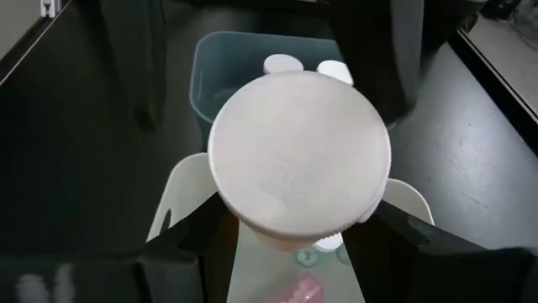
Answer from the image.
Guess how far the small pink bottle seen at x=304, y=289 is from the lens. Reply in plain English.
Looking through the camera, the small pink bottle seen at x=304, y=289 is about 21.9 centimeters away.
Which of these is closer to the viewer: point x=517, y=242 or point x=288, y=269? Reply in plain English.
Comparing how far point x=517, y=242 and point x=288, y=269 are from the camera, the nearer is point x=288, y=269.
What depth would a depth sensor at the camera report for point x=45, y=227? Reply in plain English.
In camera coordinates, point x=45, y=227 has a depth of 23.5 centimeters.
